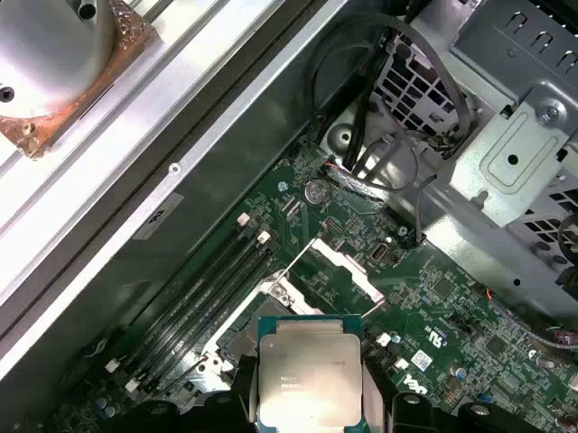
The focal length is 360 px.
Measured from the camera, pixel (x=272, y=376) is 146 mm away.
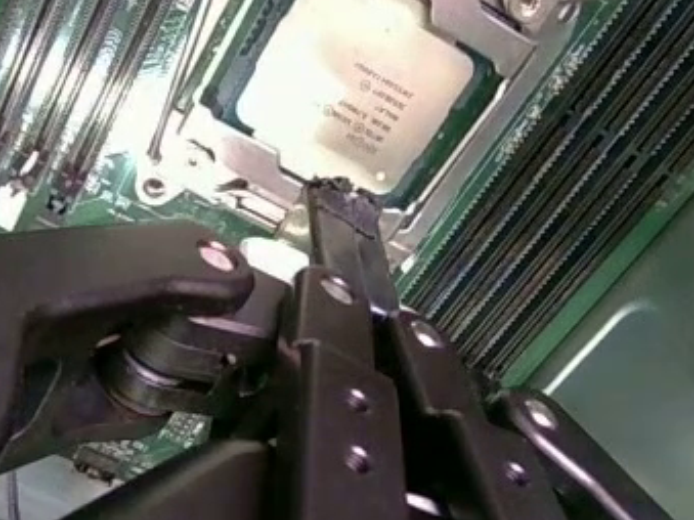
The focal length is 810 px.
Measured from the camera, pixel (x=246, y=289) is 113 mm away.
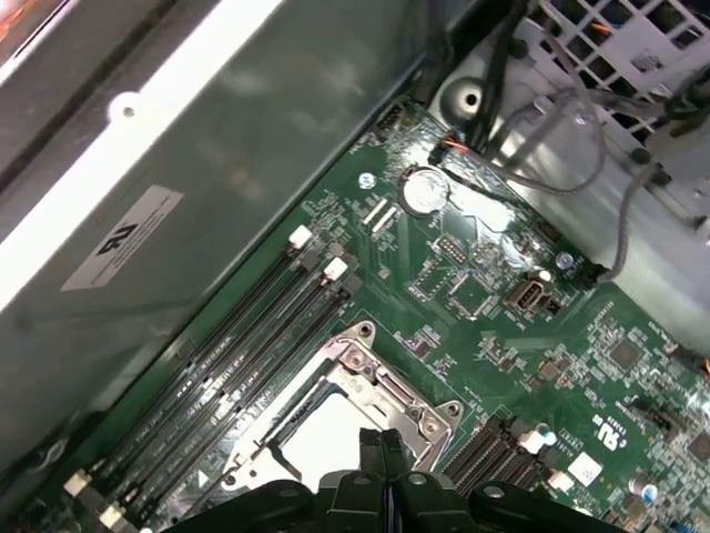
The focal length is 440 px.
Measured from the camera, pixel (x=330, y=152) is 198 mm away.
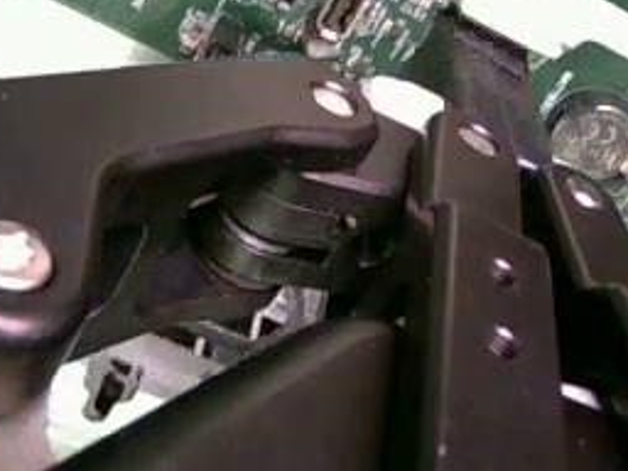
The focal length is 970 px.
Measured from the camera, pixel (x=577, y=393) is 97 mm away.
